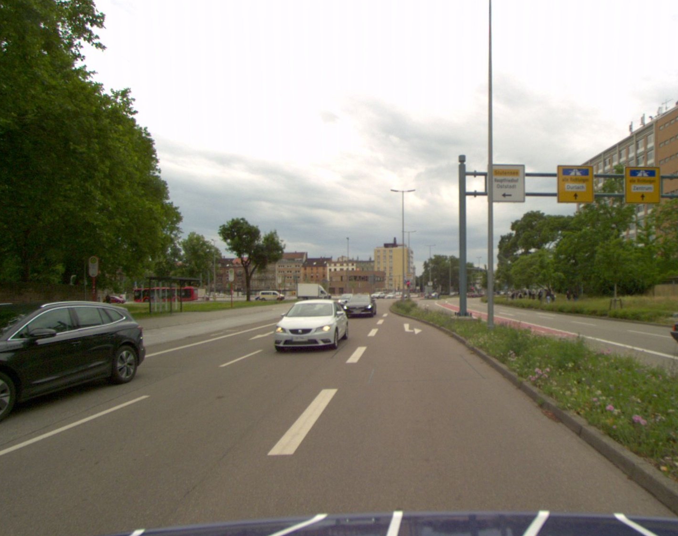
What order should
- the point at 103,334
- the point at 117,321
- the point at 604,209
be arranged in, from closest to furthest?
the point at 103,334 → the point at 117,321 → the point at 604,209

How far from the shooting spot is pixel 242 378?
9.33 metres

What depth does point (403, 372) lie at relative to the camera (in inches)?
356

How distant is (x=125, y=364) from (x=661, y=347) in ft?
45.1

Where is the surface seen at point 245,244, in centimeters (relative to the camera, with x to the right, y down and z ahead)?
(-1112, -282, 5676)

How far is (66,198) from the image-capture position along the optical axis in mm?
20945

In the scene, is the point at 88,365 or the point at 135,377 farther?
the point at 135,377

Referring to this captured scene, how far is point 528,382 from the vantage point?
646 cm

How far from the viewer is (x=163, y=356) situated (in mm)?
13741

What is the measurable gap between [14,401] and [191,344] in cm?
1047

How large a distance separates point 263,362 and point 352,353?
2518 mm

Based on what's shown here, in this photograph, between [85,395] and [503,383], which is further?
[85,395]

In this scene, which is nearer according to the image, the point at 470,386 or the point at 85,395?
the point at 470,386

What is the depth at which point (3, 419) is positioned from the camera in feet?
20.7

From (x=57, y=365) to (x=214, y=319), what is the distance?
21.7 meters

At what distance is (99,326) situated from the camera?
28.4 feet

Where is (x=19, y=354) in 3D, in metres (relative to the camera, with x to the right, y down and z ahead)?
(-4.36, 1.23, 6.65)

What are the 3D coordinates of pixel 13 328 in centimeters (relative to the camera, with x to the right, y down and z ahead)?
(-536, 105, 808)

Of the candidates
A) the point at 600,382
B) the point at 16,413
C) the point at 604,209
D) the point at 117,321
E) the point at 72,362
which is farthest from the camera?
the point at 604,209

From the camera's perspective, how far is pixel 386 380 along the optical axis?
27.2 ft

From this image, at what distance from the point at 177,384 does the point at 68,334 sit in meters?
2.21

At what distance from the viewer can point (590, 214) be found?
44922 millimetres

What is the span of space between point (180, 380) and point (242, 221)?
161 ft
